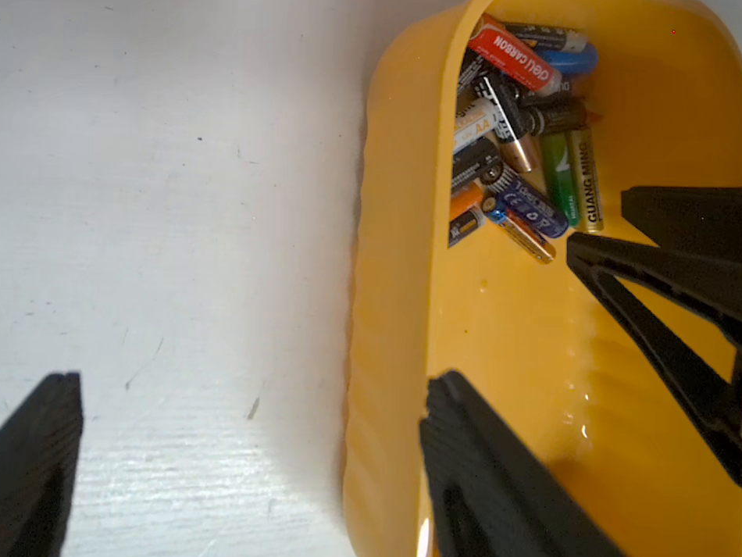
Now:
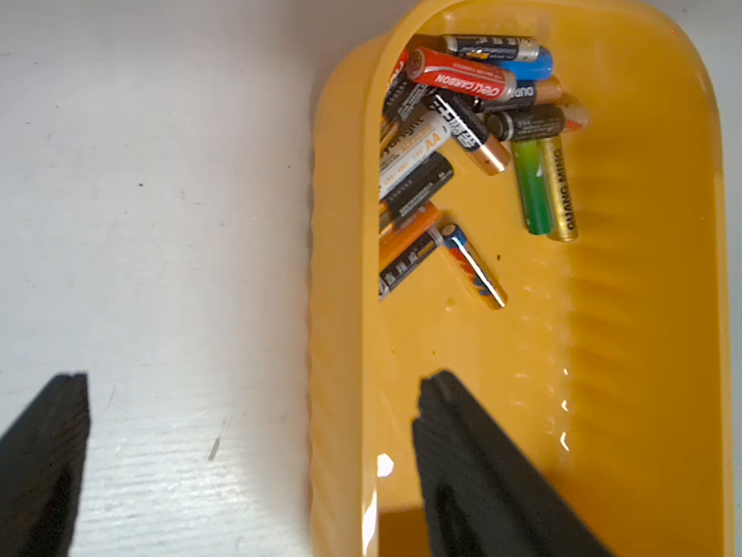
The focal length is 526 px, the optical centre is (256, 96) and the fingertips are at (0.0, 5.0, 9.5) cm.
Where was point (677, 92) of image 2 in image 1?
[715, 89]
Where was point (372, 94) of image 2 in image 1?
[456, 54]
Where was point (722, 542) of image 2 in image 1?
out of view
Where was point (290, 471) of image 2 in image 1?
[325, 437]
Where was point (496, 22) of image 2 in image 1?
[545, 12]
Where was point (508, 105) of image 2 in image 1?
[545, 99]
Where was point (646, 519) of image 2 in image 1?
[667, 512]
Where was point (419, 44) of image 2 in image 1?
[485, 20]
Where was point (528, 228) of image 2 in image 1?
[556, 217]
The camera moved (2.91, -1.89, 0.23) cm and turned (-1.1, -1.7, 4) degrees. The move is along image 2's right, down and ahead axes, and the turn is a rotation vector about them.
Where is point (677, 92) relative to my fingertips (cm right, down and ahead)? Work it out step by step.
Match in image 1: (715, 89)
Lens distortion: small
With the camera's turn undone = (715, 89) rotated by (1.1, 1.7, -4) degrees = (742, 45)
Shift in x = 742 - 677 = 65 px
Pixels from centre = 742 - 256 = 486 px
Depth = (focal length * move right - pixels from centre * move ahead) / shift = (526 * 2.91 - 486 * 0.23) / 65 = (1530.66 - 111.78) / 65 = 1418.88 / 65 = 21.8 cm
Right of the camera = (x - centre x) * depth / focal length = (677 - 256) * 21.8 / 526 = 17.4 cm
Down from the camera = (y - centre y) * depth / focal length = (92 - 96) * 21.8 / 526 = -0.2 cm
Offset = (right, down, depth) - fingertips = (17.4, -0.2, 21.8) - (0.0, 5.0, 9.5) = (17.4, -5.2, 12.3) cm
Between the fingers? no
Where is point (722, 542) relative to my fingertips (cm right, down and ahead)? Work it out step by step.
Match in image 1: out of view, so can't triangulate
Depth ~ 19.7 cm
Right of the camera ~ 17.6 cm
Down from the camera ~ 15.7 cm
Offset = (right, down, depth) - fingertips = (17.6, 15.7, 19.7) - (0.0, 5.0, 9.5) = (17.6, 10.7, 10.2) cm
Between the fingers? no
